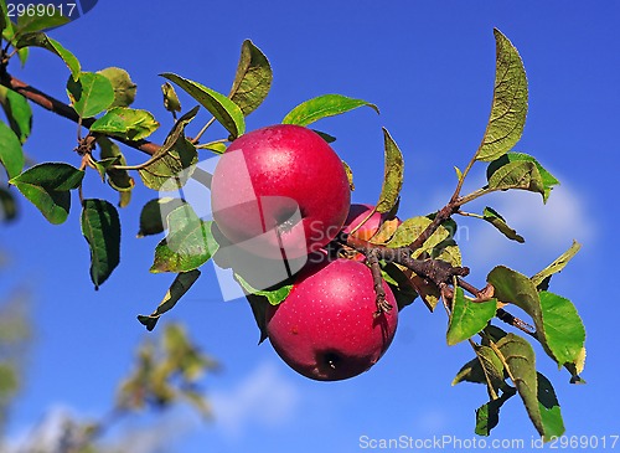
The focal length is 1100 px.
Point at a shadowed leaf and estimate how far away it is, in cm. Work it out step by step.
Pixel: (101, 237)
Endpoints: (98, 200), (98, 288)
Span in the image = 288 - 200 = 88 px
Physical span ≈ 4.9 cm
Depth = focal length · physical span / span in the image = 1100 · 4.9 / 88 = 61.2 cm
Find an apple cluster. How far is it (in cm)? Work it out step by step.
Pixel: (293, 241)
Endpoints: (253, 132), (355, 375)
Span in the image = √((355 - 253)² + (375 - 132)²) = 264 px
Physical span ≈ 12.9 cm
Depth = focal length · physical span / span in the image = 1100 · 12.9 / 264 = 53.8 cm
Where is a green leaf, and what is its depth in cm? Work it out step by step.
Pixel: (505, 102)
Endpoints: (496, 158), (507, 39)
Span in the image = √((507 - 496)² + (158 - 39)²) = 120 px
Physical span ≈ 6.0 cm
Depth = focal length · physical span / span in the image = 1100 · 6.0 / 120 = 55.0 cm
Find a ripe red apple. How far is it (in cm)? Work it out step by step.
Pixel: (280, 191)
Endpoints: (211, 190), (350, 194)
Span in the image = √((350 - 211)² + (194 - 190)²) = 139 px
Physical span ≈ 6.6 cm
Depth = focal length · physical span / span in the image = 1100 · 6.6 / 139 = 52.2 cm
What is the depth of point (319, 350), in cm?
56.0
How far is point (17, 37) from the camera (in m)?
0.65
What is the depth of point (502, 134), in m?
0.57
